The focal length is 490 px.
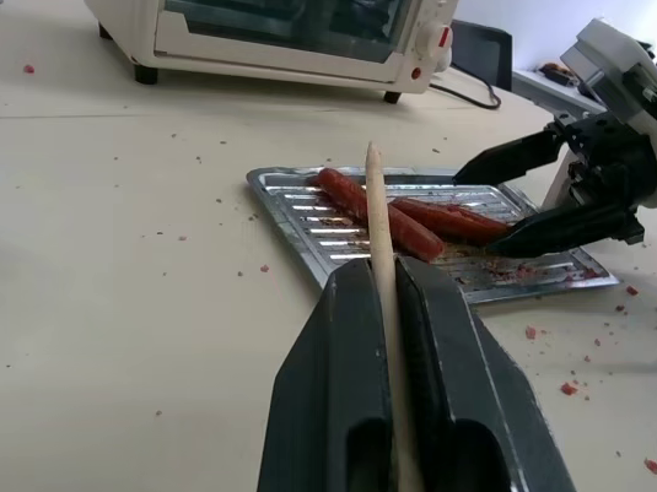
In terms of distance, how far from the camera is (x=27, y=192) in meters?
0.227

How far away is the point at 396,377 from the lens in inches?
2.83

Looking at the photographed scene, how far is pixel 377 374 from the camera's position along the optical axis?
62 millimetres

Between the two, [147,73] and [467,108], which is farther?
[467,108]

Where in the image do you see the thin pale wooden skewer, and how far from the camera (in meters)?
[378, 225], 0.115 meters

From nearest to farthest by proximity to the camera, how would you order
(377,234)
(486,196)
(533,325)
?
(377,234) → (533,325) → (486,196)

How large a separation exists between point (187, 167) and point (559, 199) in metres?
0.277

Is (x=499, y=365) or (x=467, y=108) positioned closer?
(x=499, y=365)

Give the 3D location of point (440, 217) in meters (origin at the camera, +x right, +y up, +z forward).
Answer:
(0.071, 0.018, 0.304)

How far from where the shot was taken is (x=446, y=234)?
30.8 cm

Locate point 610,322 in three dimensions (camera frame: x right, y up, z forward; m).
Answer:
(0.169, -0.046, 0.281)

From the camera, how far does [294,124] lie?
407 millimetres

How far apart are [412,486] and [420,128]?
19.31 inches

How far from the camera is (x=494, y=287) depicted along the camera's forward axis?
0.272 metres

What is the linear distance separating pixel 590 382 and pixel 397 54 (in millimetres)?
395

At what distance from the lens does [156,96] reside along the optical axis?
376 millimetres

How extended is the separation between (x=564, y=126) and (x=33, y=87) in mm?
361

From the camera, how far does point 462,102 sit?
0.698 m
